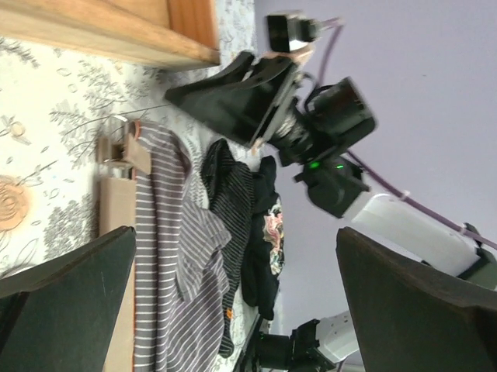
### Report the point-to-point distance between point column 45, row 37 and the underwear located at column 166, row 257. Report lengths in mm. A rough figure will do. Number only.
186

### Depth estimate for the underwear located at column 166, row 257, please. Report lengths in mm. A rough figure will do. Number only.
291

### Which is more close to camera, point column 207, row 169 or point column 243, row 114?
point column 243, row 114

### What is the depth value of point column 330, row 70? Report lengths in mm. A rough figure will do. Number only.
835

